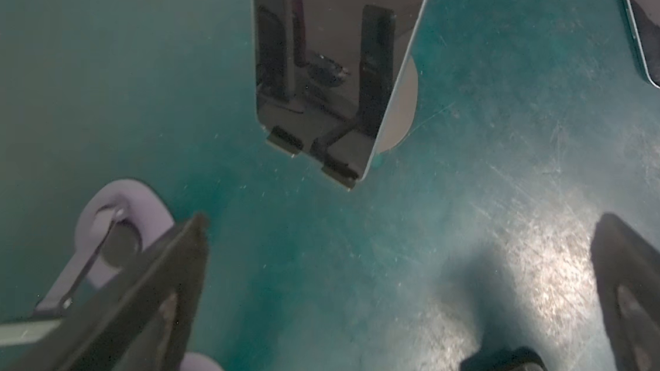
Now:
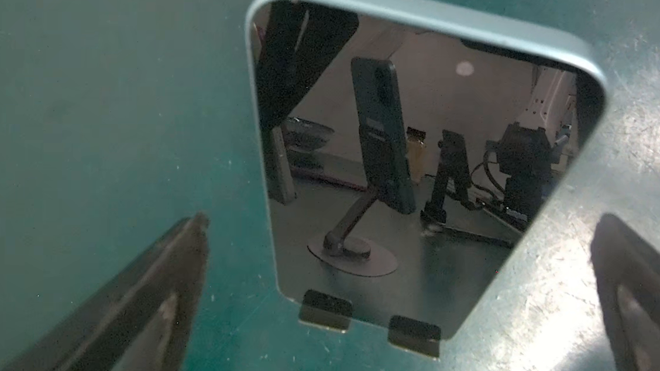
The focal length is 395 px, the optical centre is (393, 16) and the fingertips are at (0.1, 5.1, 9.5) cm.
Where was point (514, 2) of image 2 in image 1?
out of view
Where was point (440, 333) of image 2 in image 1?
[356, 175]
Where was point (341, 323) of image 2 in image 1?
[293, 150]
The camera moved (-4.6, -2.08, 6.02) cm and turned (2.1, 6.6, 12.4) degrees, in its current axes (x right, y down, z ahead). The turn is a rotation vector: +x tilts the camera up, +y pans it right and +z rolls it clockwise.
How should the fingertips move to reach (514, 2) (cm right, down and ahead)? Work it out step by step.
Same point in image 1: out of view, so can't triangulate
Estimated depth ≈ 22.7 cm
Right of the camera = (x - centre x) × depth / focal length = (514 - 393) × 22.7 / 395 = 7.0 cm
Down from the camera = (y - centre y) × depth / focal length = (2 - 16) × 22.7 / 395 = -0.8 cm
Offset = (right, down, depth) - fingertips = (7.0, -0.8, 22.7) - (0.1, 5.1, 9.5) = (6.9, -5.9, 13.2) cm
Between the fingers? no
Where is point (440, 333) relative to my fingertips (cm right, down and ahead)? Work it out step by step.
Same point in image 1: (356, 175)
Lens distortion: small
With the camera's turn undone = (356, 175) rotated by (-2.1, -6.6, -12.4) degrees = (347, 204)
Shift in y = 204 - 333 = -129 px
Pixels from centre = 204 - 16 = 188 px
Depth = (focal length × move down - pixels from centre × move ahead) / shift = (395 × (-2.08) - 188 × 6.02) / (-129) = (-821.6 - 1131.76) / (-129) = -1953.36 / (-129) = 15.1 cm
Right of the camera ≈ 1.8 cm
Down from the camera ≈ 11.4 cm
Offset = (right, down, depth) - fingertips = (1.8, 11.4, 15.1) - (0.1, 5.1, 9.5) = (1.7, 6.3, 5.6) cm
Between the fingers? no
